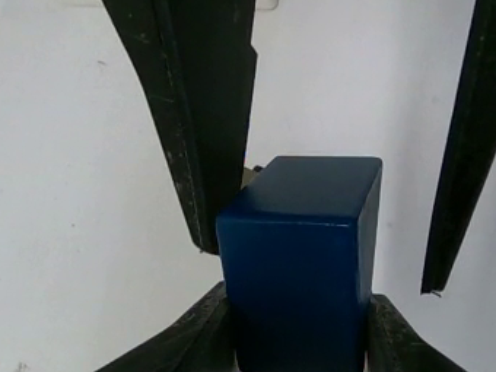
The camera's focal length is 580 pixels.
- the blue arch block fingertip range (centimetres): 3.8
